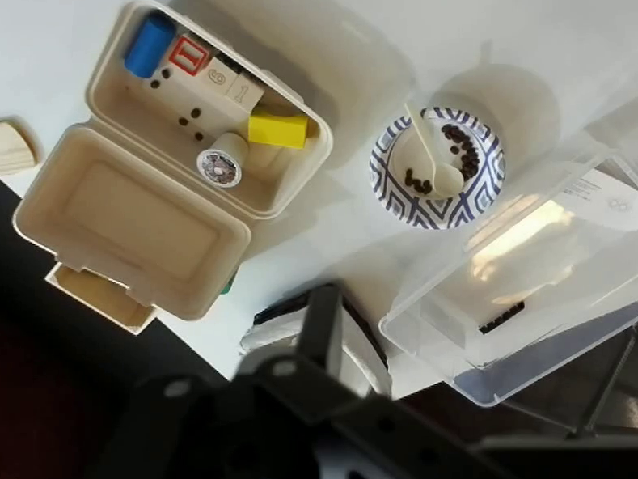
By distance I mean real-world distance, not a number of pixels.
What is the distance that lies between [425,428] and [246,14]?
1.974 feet

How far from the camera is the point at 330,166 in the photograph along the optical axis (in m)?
0.706

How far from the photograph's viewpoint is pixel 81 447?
1.347m

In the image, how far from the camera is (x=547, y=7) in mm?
570

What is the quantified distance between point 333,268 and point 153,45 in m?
0.339

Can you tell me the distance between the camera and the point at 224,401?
0.378 ft

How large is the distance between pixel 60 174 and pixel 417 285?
0.434 metres

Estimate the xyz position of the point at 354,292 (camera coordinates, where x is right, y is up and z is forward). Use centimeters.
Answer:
(5.0, -7.3, 81.0)

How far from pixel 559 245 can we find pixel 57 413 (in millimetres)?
1131

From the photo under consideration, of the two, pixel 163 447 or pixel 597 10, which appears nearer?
pixel 163 447

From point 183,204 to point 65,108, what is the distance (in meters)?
0.166

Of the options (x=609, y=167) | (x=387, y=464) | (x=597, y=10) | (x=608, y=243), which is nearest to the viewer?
(x=387, y=464)

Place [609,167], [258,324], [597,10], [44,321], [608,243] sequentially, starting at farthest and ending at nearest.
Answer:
[44,321]
[258,324]
[608,243]
[609,167]
[597,10]

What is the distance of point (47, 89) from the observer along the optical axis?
27.87 inches

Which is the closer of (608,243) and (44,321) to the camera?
(608,243)

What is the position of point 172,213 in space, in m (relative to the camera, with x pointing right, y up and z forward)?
(-0.173, 0.031, 0.738)

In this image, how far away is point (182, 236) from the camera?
2.446 ft

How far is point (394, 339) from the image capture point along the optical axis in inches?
31.02

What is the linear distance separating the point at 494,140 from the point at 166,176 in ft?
1.185

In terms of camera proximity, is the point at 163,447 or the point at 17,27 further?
the point at 17,27

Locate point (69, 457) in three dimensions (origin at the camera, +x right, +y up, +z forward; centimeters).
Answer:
(-52.4, -46.5, 131.9)

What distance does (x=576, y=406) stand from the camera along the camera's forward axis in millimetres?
1795

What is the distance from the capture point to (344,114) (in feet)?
2.189
